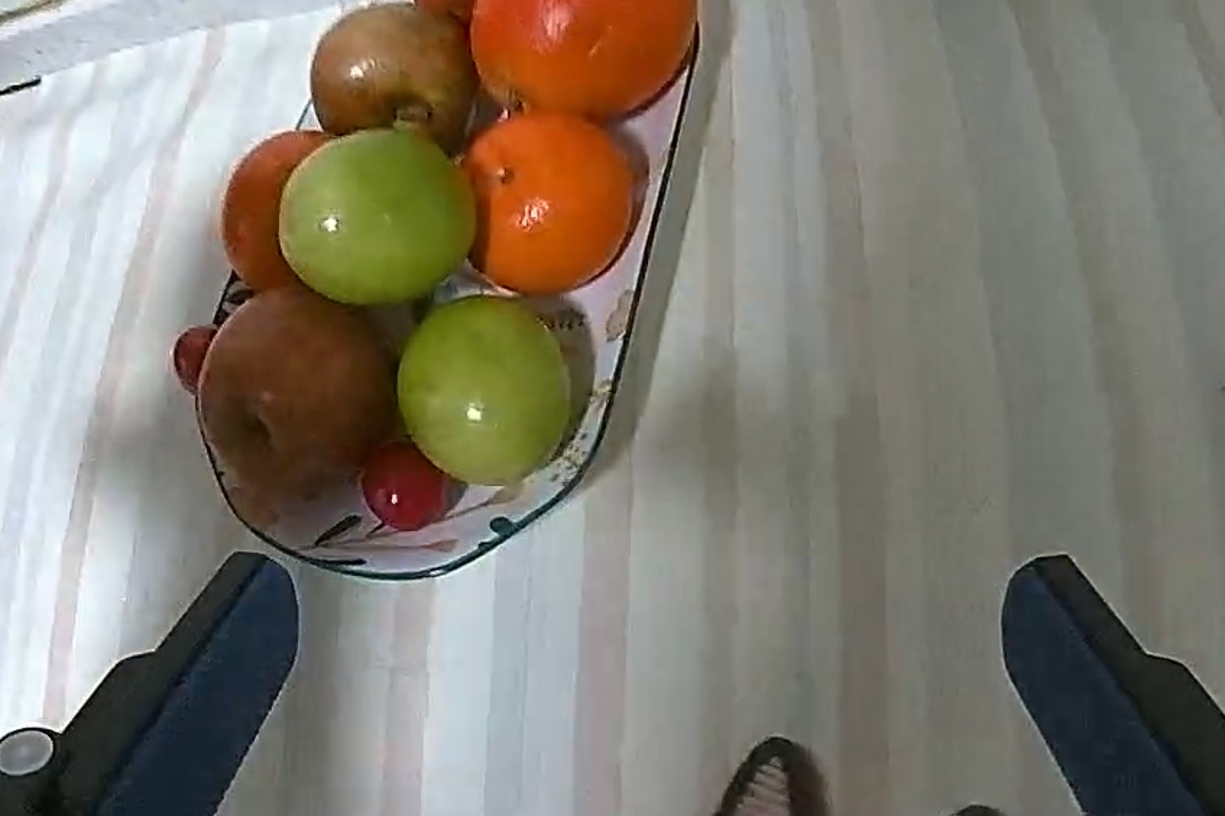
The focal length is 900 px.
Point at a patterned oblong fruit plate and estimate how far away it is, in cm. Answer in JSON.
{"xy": [334, 533], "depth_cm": 28.0}
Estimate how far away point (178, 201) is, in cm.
37.9
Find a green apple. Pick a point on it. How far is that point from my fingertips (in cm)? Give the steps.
Where the fingertips would meet: at (652, 559), depth ≈ 12.9 cm
Green apple: at (479, 382), depth ≈ 25.8 cm
Forward = object depth - fingertip depth = 25.8 - 12.9 = 12.9 cm
Right of the fingertips ≈ -4.9 cm
Down from the fingertips ≈ -1.6 cm
Straight-line distance = sqrt(forward^2 + right^2 + down^2) = sqrt(12.9^2 + (-4.9)^2 + (-1.6)^2) = 13.9 cm
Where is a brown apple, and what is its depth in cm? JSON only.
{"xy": [294, 402], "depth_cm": 25.1}
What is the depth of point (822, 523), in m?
0.281
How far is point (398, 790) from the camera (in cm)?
25.8
